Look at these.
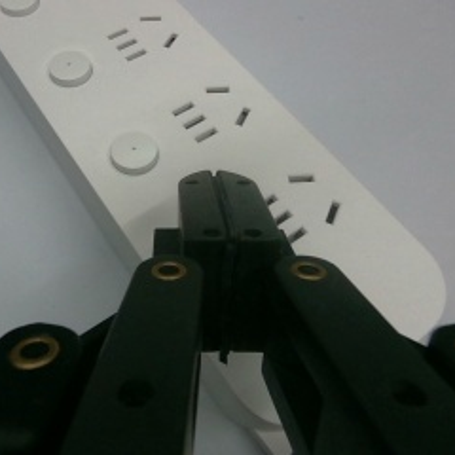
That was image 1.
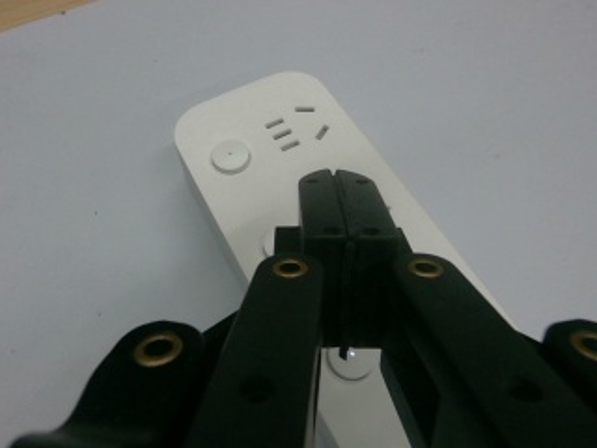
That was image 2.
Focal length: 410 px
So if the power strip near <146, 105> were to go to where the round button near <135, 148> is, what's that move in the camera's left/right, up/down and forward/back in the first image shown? 0.3 centimetres to the left; 1.6 centimetres down; 1.0 centimetres back
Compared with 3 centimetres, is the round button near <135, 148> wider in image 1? no
